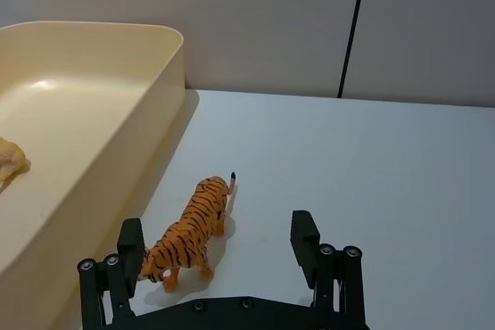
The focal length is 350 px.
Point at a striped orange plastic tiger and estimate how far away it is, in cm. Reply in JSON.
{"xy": [190, 229], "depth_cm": 21.1}
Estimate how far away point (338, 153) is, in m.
0.34
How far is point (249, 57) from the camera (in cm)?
40.8
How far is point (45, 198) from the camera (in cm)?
31.1
